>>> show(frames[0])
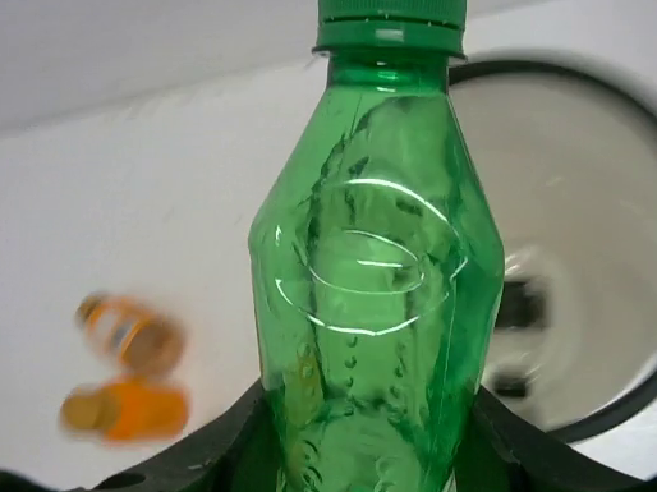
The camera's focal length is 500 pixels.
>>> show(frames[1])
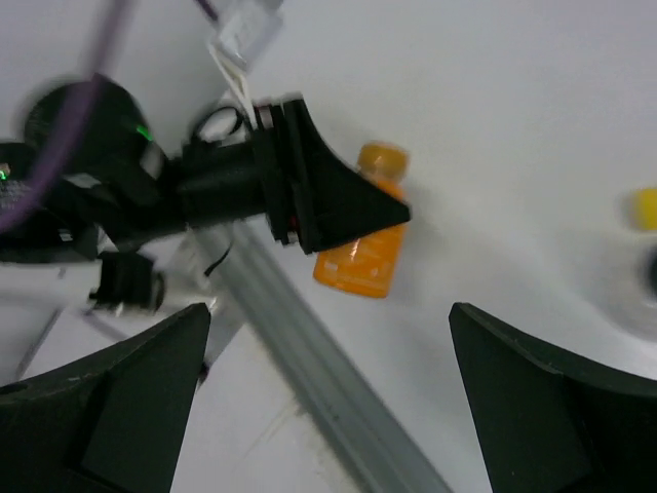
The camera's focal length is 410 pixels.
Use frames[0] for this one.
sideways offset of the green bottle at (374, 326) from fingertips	Right: 0.2 centimeters.
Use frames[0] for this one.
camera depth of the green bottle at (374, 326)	9.9 centimeters.
